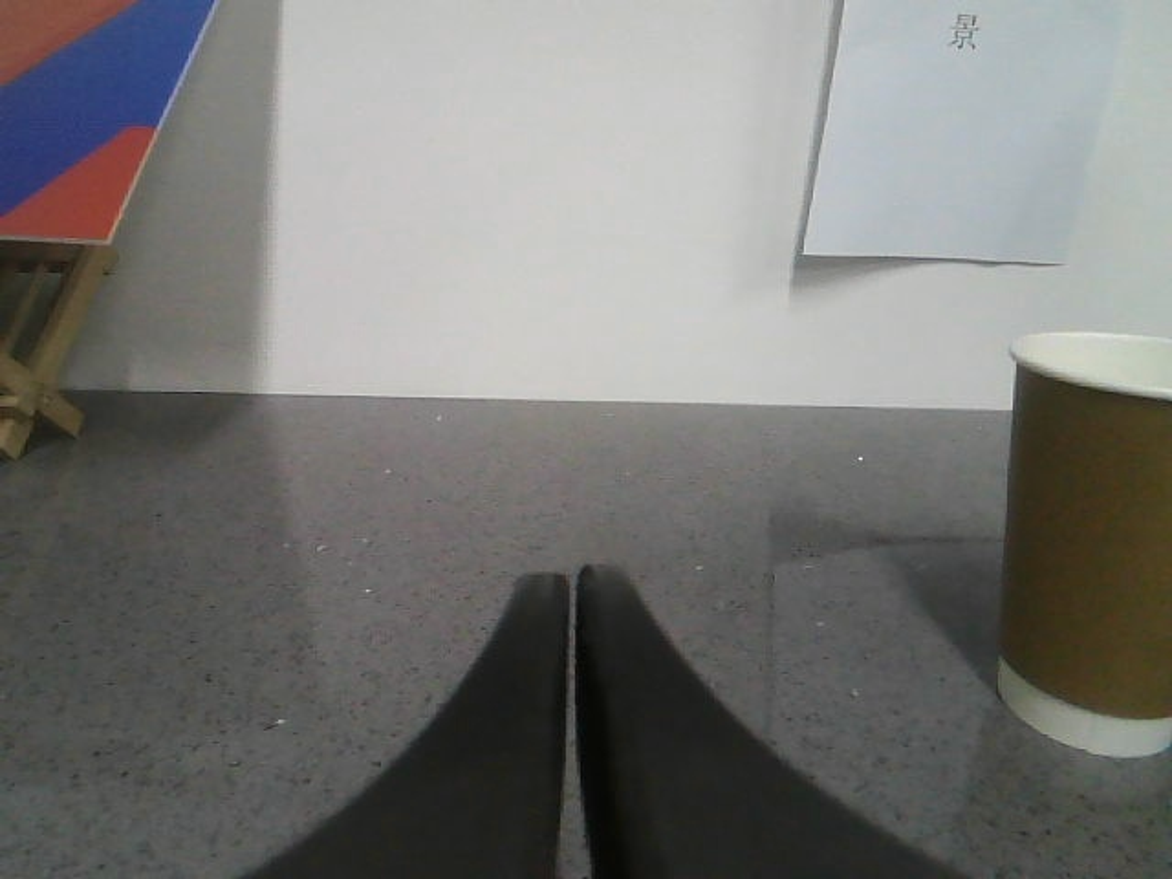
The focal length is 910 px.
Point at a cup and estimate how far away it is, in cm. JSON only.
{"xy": [1088, 541], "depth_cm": 29.6}
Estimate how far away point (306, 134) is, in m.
0.65
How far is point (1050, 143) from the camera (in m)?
0.65
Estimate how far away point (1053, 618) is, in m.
0.31
